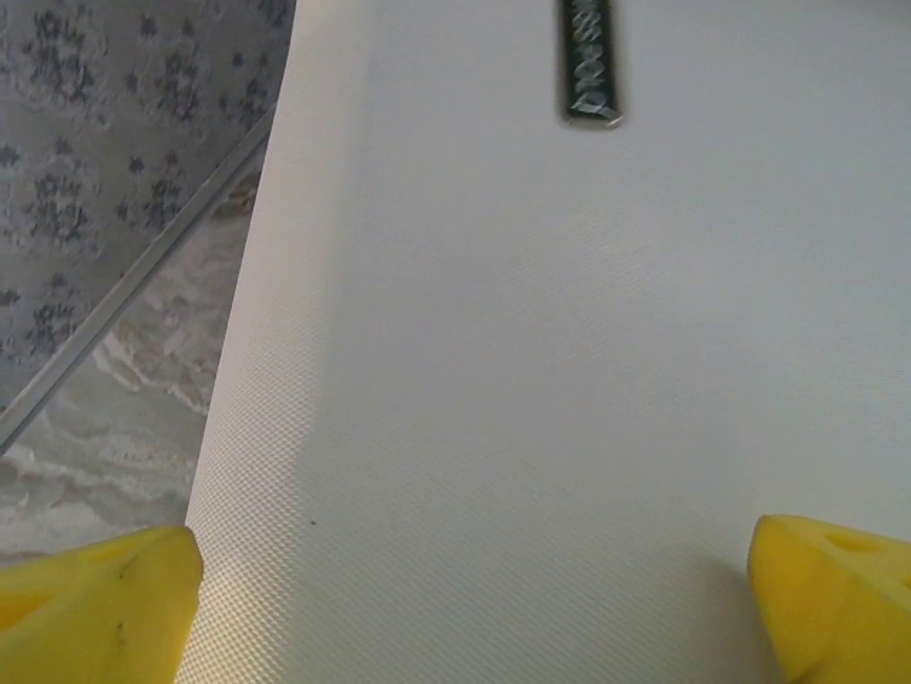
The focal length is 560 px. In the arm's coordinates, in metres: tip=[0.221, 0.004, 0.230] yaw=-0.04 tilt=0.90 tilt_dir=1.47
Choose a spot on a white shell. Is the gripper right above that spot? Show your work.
White shell: at (570, 358)
Going straight down, the gripper lands at: (465, 559)
Gap right in the image ≈ 0.022 m
Gap up in the image ≈ 0.041 m
Image right, in the arm's axes = (cos(yaw), sin(yaw)) = (cos(-0.04), sin(-0.04)) = (0.999, -0.040)
Image up, in the arm's axes = (-sin(yaw), cos(yaw)) = (0.040, 0.999)
Move = gap right × image right + gap up × image up = 0.022 × (0.999, -0.040) + 0.041 × (0.040, 0.999) = (0.024, 0.040) m
Goal = tip + move = (0.221, 0.004) + (0.024, 0.040) = (0.245, 0.044) m
Length of the move = √(0.024² + 0.040²) = 0.047 m
Lined up (within 0.02 m)? 0.047 ≥ 0.02, so no
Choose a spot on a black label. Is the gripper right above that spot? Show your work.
Black label: at (587, 64)
Going straight down, the gripper lands at: (465, 559)
Gap right in the image ≈ 0.034 m
Gap up in the image ≈ 0.130 m
Image right, in the arm's axes = (cos(yaw), sin(yaw)) = (cos(-0.04), sin(-0.04)) = (0.999, -0.040)
Image up, in the arm's axes = (-sin(yaw), cos(yaw)) = (0.040, 0.999)
Move = gap right × image right + gap up × image up = 0.034 × (0.999, -0.040) + 0.130 × (0.040, 0.999) = (0.039, 0.129) m
Goal = tip + move = (0.221, 0.004) + (0.039, 0.129) = (0.260, 0.133) m
Length of the move = √(0.039² + 0.129²) = 0.135 m
Lined up (within 0.02 m)? 0.135 ≥ 0.02, so no
